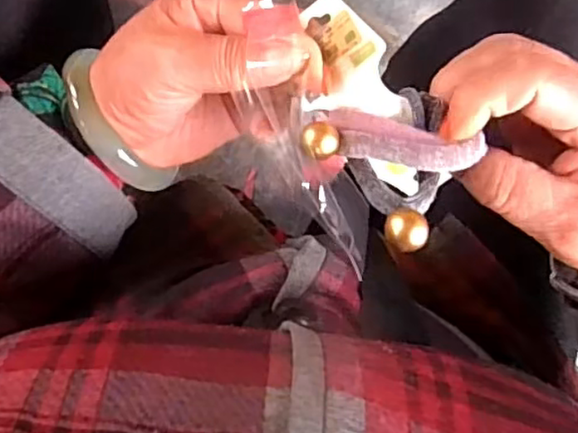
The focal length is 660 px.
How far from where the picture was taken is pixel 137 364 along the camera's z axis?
21.8 centimetres

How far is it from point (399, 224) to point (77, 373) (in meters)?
0.119

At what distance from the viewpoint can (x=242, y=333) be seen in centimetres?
23.2

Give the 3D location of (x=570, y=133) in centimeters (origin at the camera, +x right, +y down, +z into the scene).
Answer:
(10.1, -3.1, 24.4)

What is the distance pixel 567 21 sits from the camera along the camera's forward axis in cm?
38.9

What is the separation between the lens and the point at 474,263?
40.6 cm

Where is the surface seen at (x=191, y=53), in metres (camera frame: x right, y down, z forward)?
(-0.039, -0.066, 0.257)

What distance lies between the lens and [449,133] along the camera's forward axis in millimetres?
250

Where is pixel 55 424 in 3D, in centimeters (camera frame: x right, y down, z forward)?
(-6.8, 5.9, 20.0)

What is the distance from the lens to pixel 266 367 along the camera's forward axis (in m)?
0.221

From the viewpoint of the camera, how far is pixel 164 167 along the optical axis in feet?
1.012

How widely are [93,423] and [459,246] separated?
0.260 m

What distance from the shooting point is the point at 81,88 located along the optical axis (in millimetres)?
279

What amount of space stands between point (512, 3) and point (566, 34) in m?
0.040

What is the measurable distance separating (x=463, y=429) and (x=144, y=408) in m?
0.100

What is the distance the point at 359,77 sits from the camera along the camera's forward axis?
0.257 meters
